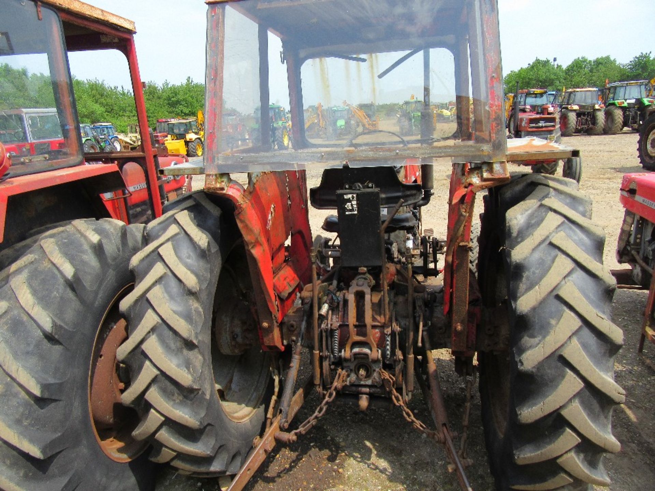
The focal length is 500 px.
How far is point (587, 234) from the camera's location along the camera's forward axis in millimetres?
1956

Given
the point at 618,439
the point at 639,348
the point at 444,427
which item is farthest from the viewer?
the point at 639,348

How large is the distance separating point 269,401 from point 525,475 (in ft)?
5.00

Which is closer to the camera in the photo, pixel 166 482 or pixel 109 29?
pixel 166 482

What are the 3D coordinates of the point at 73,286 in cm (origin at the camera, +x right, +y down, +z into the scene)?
(-109, 18, 213)

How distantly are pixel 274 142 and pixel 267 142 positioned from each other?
51mm

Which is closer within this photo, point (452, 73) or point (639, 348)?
point (452, 73)

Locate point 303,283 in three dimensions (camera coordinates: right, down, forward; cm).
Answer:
(-16, 26, 339)

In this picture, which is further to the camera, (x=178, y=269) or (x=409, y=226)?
(x=409, y=226)

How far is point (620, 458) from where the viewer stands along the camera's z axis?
271 cm

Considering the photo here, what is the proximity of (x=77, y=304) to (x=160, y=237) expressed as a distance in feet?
1.49

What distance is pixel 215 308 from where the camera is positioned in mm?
2797

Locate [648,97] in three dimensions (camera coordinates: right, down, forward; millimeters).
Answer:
(14158, -6533, 21891)

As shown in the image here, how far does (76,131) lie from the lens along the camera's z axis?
3066mm

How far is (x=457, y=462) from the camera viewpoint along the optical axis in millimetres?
2207

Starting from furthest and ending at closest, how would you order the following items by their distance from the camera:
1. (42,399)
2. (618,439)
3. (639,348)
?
1. (639,348)
2. (618,439)
3. (42,399)

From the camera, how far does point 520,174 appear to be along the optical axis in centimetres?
236

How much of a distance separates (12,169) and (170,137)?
2472 cm

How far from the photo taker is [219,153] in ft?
7.56

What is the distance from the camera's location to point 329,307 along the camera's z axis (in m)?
2.62

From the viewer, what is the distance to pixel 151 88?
43.6 meters

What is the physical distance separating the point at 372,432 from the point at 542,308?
155 centimetres

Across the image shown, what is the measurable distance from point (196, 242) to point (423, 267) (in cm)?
205
